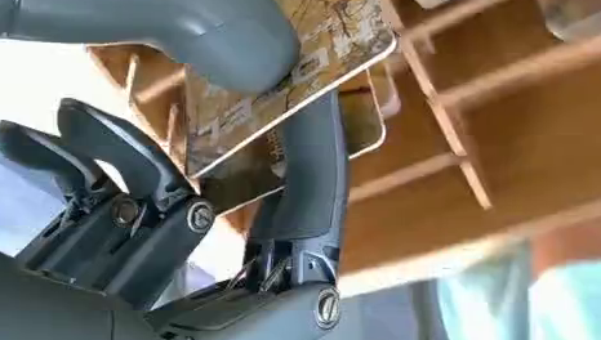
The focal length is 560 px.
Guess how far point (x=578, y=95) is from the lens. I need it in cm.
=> 22.3 cm
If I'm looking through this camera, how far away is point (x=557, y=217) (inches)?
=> 8.0 in
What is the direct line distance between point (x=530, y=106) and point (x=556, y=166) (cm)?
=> 3.2 cm
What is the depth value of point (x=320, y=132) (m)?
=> 0.133 m
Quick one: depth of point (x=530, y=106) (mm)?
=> 232 mm
